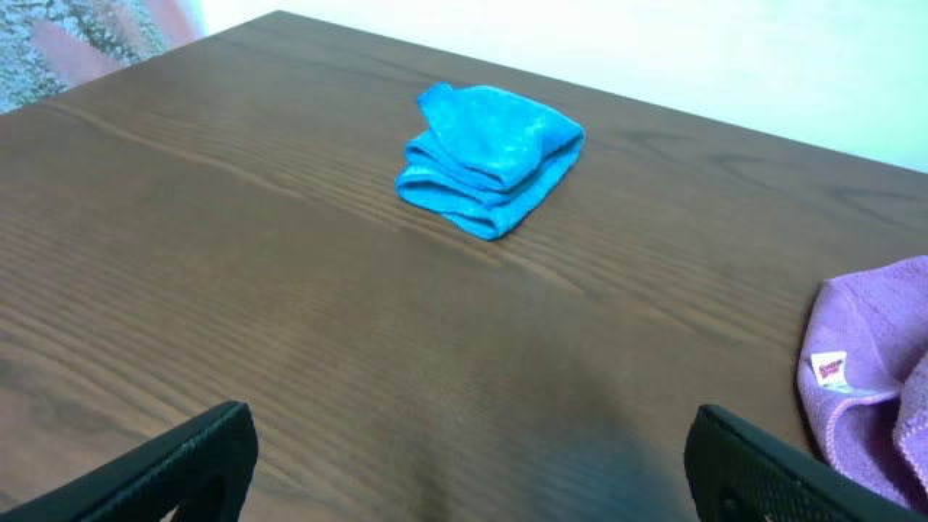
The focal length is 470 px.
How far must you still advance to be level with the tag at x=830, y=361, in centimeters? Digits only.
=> 16.1
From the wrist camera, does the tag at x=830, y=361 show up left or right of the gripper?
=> right
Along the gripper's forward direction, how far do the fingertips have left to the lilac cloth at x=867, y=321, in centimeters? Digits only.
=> 20.1
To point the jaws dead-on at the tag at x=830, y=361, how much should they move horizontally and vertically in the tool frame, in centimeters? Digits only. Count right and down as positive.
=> 22.4, 10.9
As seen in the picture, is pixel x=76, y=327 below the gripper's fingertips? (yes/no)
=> No
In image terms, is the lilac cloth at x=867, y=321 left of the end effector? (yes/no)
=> No
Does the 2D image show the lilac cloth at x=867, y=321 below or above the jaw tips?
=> Above
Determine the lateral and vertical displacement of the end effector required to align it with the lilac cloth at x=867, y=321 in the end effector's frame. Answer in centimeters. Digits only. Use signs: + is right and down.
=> 27.7, 10.6
